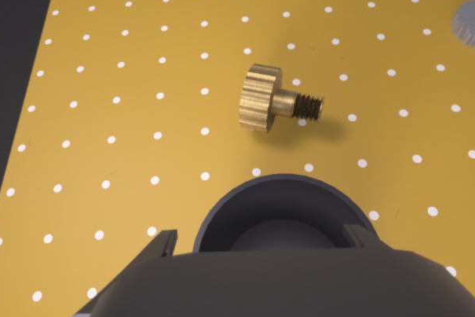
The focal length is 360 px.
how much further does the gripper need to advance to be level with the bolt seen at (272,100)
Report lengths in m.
About 0.119 metres.
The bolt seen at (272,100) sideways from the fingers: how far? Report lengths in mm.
Right by 17 millimetres.
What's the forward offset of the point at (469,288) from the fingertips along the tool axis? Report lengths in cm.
About 5.3 centimetres.
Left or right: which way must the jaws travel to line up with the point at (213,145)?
Left.
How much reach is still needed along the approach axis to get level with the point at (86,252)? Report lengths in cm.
About 9.3 centimetres.
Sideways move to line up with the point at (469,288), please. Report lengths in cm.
Right by 13.2 centimetres.
